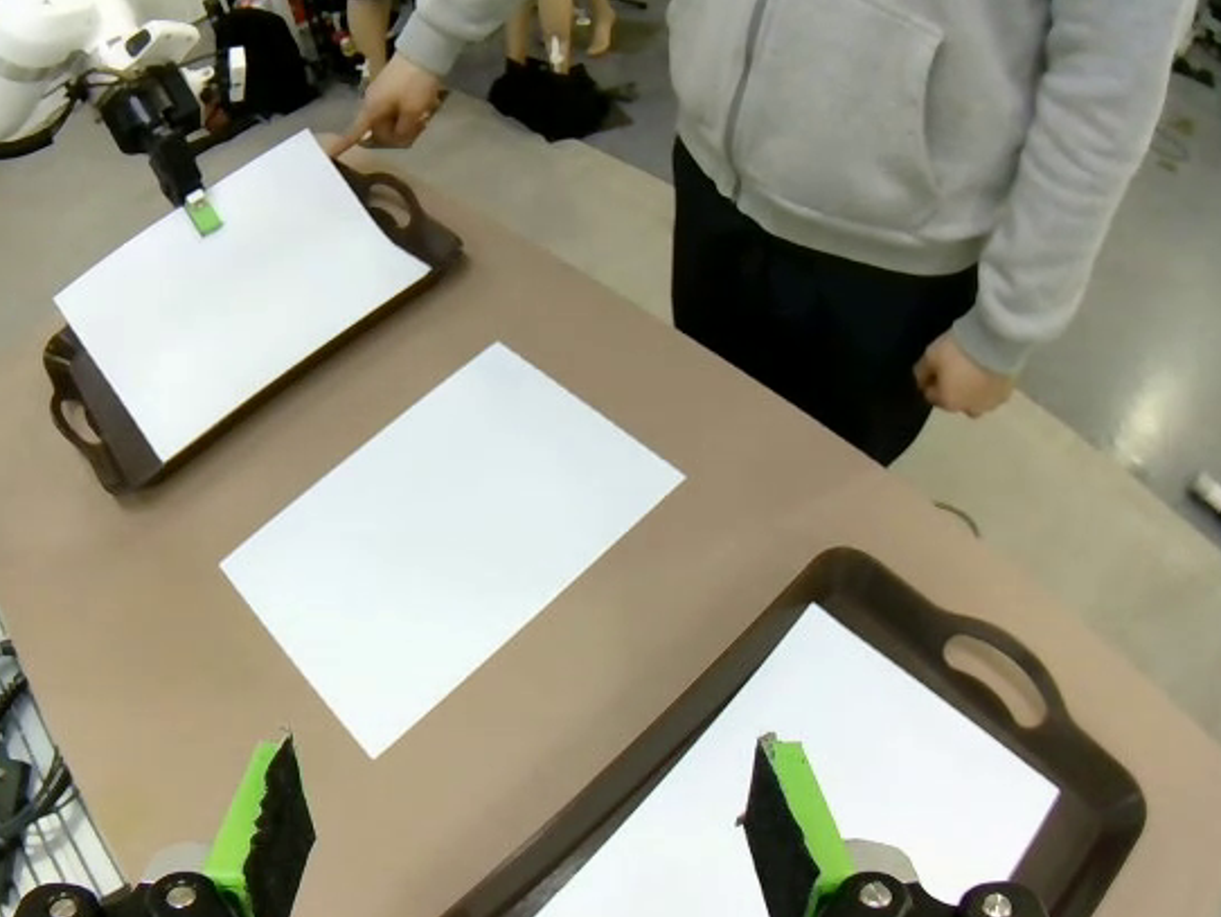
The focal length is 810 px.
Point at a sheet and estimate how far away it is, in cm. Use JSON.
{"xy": [458, 523], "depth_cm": 59.0}
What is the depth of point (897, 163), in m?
0.520
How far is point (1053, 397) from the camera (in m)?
1.575
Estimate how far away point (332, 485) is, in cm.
62.7
